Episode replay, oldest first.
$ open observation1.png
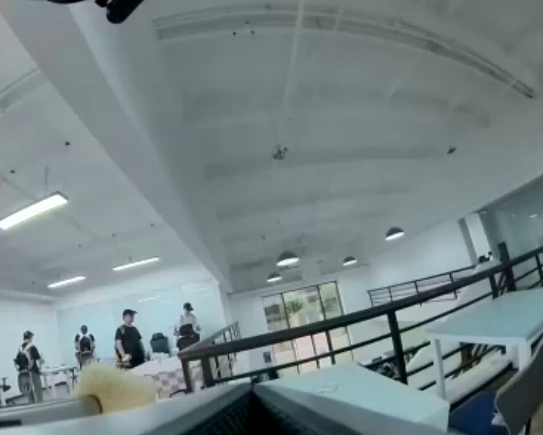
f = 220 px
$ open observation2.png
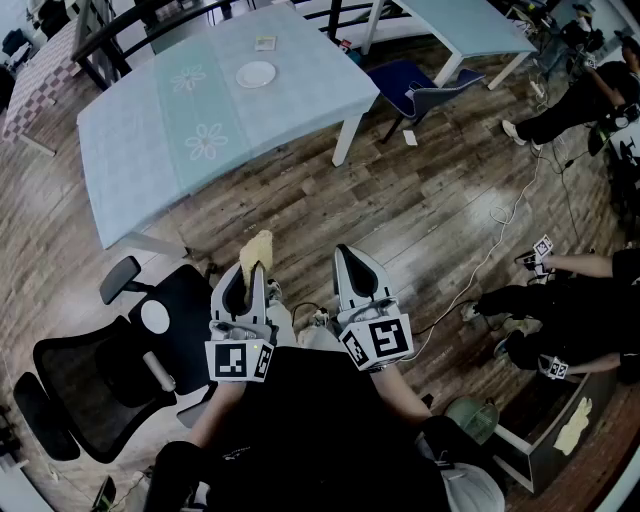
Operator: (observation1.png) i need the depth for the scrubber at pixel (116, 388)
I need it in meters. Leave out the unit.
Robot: 0.11
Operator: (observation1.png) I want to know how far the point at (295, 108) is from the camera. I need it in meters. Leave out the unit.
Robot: 3.06
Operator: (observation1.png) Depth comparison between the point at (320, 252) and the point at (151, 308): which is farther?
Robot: point at (320, 252)
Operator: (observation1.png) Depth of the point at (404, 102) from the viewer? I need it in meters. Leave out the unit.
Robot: 3.23
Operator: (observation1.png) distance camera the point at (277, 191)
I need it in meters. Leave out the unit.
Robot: 4.82
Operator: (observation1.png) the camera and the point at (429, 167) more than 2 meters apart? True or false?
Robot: true
